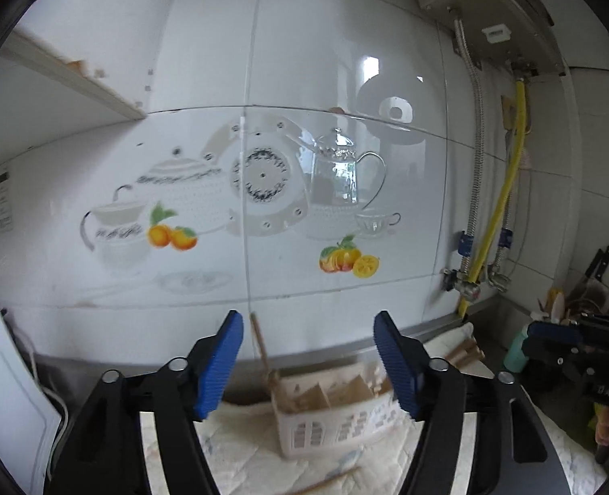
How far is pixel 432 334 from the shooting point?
0.44 m

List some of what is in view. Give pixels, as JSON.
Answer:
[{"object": "chopstick", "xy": [262, 345]}]

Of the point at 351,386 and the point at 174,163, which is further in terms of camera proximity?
the point at 351,386

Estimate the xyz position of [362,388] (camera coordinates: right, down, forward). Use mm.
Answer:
(80, 196, 298)

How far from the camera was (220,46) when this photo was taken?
0.22 metres

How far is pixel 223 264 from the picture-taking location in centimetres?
30.5

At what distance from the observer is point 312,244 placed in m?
0.33

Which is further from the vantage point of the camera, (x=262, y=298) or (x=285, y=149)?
(x=262, y=298)

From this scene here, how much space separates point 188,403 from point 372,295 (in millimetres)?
361

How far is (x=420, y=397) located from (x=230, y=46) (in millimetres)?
366

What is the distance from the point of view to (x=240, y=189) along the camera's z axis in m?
0.29

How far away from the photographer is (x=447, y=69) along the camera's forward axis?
314mm

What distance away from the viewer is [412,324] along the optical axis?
447mm

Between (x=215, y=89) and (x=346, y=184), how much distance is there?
211 millimetres

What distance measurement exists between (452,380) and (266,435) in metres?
0.38

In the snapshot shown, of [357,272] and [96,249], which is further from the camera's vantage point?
[357,272]

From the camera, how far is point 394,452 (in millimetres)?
275

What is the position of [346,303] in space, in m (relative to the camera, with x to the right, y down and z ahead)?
(0.066, 0.088, 0.379)
